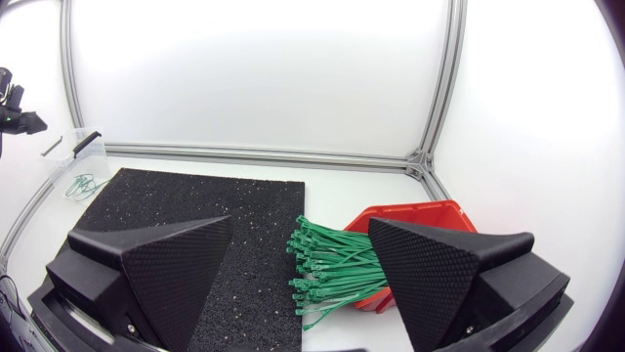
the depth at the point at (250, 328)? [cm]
Somewhere near 26.0 centimetres.

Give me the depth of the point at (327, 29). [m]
That's 0.471 metres.

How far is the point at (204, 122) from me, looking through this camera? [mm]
Approximately 612 millimetres.

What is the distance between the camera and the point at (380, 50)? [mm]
It's 495 millimetres away.

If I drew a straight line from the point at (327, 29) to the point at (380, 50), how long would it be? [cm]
Looks like 14.6 centimetres.

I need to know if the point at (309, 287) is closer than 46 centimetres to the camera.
yes

